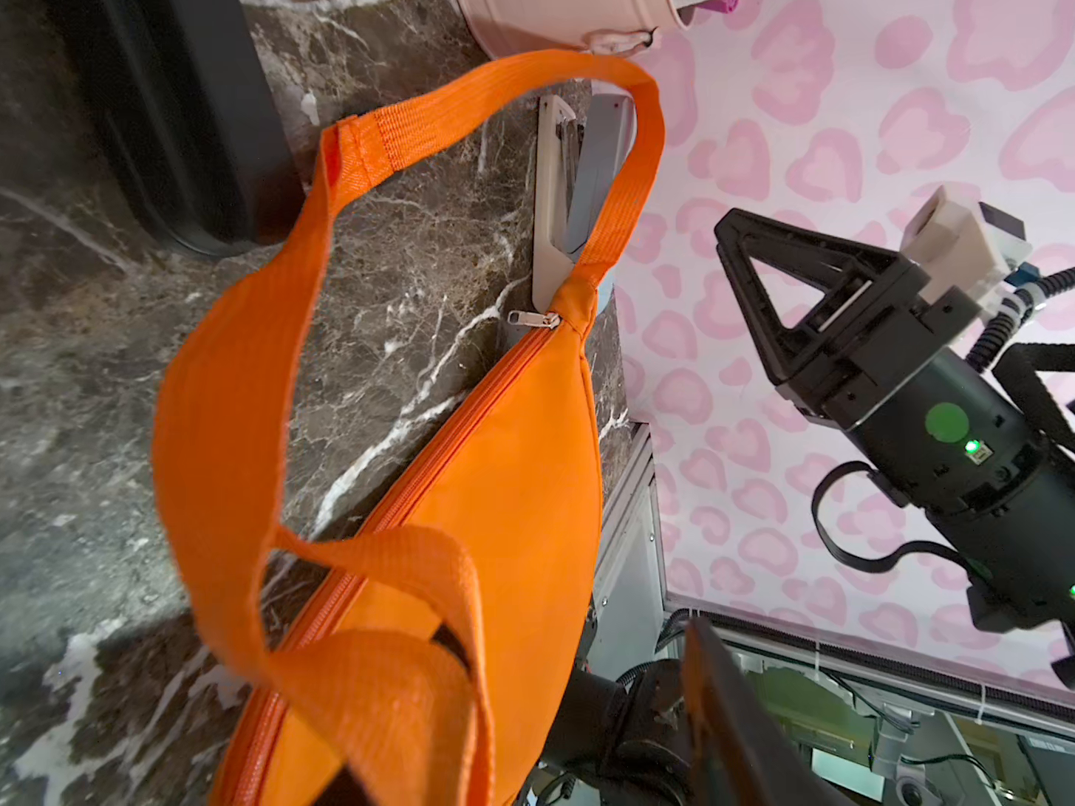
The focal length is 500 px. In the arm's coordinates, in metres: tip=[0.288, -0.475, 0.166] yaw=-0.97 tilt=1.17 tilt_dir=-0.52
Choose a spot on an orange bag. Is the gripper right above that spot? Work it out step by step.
Orange bag: pixel (395, 721)
Going straight down, the gripper lands at: (153, 518)
Offset right in the image ≈ -0.035 m (measured parallel to the ground, though from here the point appears right of the landing spot)
Offset up in the image ≈ 0.007 m (measured parallel to the ground, though from here the point appears below the landing spot)
Image right, in the arm's axes = (cos(yaw), sin(yaw)) = (cos(-0.97), sin(-0.97)) = (0.565, -0.825)
Image up, in the arm's axes = (-sin(yaw), cos(yaw)) = (0.825, 0.565)
Move = offset right · image right + offset up · image up = -0.035 · (0.565, -0.825) + 0.007 · (0.825, 0.565) = (-0.014, 0.033) m
New position = tip + move = (0.288, -0.475) + (-0.014, 0.033) = (0.274, -0.442) m
Length of the move = √((-0.014)² + 0.033²) = 0.036 m
Lined up (within 0.02 m)? 0.036 ≥ 0.02, so no
